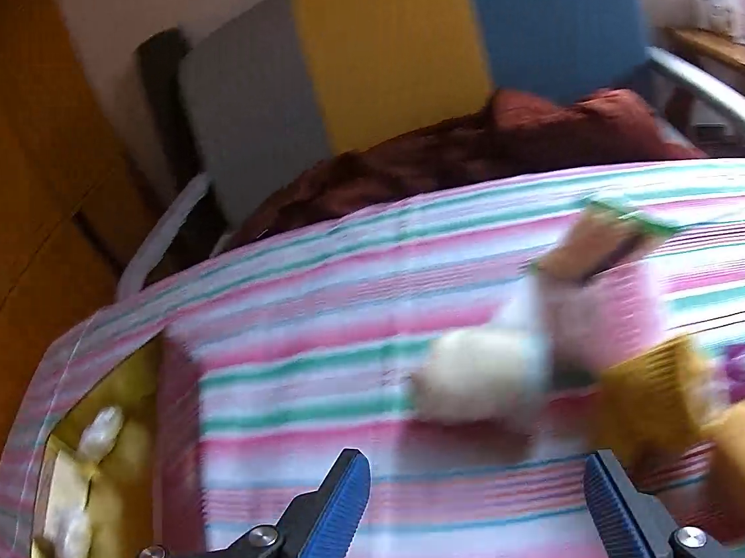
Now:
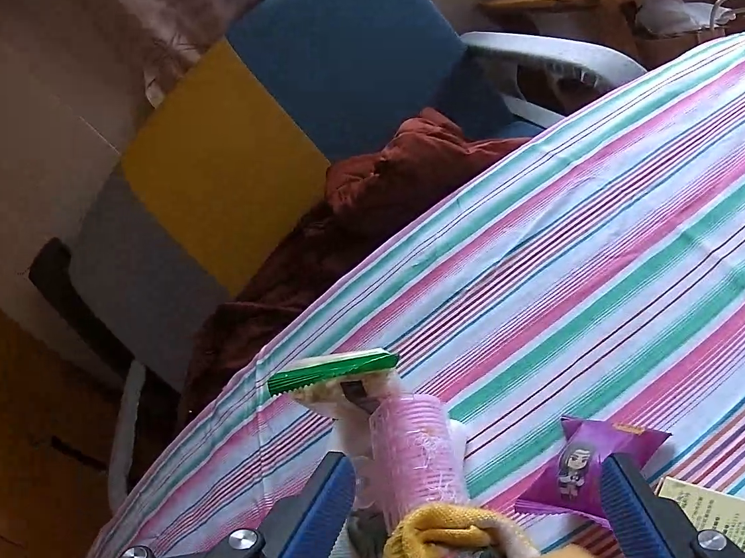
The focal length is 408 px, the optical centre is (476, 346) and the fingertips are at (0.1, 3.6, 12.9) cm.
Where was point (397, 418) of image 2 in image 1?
[639, 279]
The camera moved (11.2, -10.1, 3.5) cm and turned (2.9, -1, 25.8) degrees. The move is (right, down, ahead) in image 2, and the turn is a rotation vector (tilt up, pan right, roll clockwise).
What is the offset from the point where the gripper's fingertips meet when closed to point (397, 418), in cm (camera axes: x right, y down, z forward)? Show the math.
Same point in image 1: (639, 279)
Lens distortion: small
Corrected for the turn = (639, 279) rotated by (-2.9, 1, -25.8) degrees = (604, 234)
Shift in x = 604 − 397 = 207 px
Pixels from centre = 604 − 476 = 128 px
Depth = (focal length × move right − pixels from centre × move ahead) / shift = (408 × 11.2 − 128 × 3.5) / 207 = (4569.6 − 448) / 207 = 4121.6 / 207 = 19.9 cm
Right of the camera ≈ -4.0 cm
Down from the camera ≈ 3.6 cm
From the fingertips = (right, down, depth) − fingertips = (-4.0, 3.6, 19.9) − (0.1, 3.6, 12.9) = (-4.1, 0.0, 7.0) cm
If I closed now, would that point be between the fingertips? no
